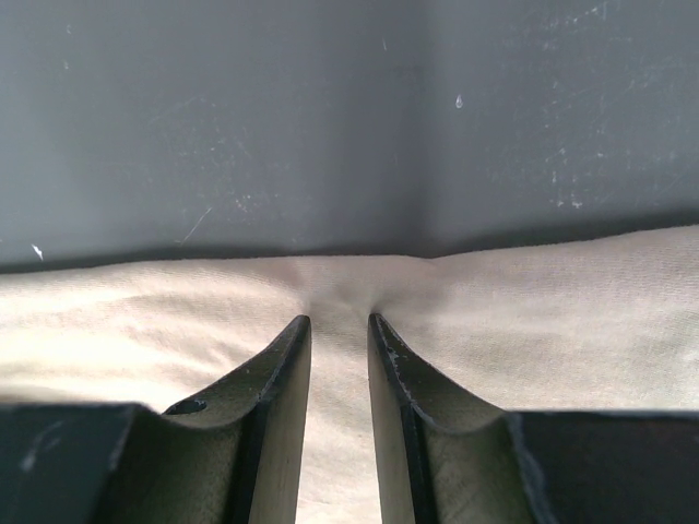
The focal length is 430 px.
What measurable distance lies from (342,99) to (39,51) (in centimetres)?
9.6

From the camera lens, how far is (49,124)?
14.2cm

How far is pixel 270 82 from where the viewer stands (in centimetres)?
12.1

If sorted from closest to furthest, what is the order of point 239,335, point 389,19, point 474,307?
point 389,19 → point 474,307 → point 239,335

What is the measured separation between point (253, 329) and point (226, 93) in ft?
0.266

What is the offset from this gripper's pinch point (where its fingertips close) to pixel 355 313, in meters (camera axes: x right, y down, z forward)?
(0.006, -0.003, 0.001)

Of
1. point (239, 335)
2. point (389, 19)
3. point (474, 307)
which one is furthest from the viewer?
point (239, 335)

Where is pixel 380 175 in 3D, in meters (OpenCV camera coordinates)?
(0.009, -0.027, 0.128)

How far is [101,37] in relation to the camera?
0.408ft

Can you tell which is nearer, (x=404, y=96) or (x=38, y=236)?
(x=404, y=96)

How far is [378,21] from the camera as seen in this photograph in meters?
0.109

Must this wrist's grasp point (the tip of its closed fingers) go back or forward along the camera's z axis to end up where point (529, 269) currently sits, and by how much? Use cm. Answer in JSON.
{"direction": "back", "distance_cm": 2.0}

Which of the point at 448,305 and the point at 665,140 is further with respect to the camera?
the point at 448,305

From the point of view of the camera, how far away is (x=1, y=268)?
0.179 meters

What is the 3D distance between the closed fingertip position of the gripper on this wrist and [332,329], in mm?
6

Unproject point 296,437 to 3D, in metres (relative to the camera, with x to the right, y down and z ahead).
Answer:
(-0.013, 0.042, 0.103)

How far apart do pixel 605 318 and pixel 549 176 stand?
0.158ft

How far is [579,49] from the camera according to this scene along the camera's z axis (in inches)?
4.07

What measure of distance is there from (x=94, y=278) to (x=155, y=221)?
0.111 ft

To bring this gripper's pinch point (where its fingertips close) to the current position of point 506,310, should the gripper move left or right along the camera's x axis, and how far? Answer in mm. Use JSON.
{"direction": "right", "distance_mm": 54}

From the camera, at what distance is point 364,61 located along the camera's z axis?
114 mm

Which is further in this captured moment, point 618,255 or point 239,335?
point 239,335

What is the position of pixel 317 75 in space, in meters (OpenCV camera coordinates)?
(-0.009, -0.053, 0.118)

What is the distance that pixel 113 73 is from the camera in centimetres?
12.9

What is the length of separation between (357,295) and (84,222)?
10.6 centimetres

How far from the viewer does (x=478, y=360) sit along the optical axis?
148 mm

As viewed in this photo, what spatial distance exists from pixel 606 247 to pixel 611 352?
0.037m
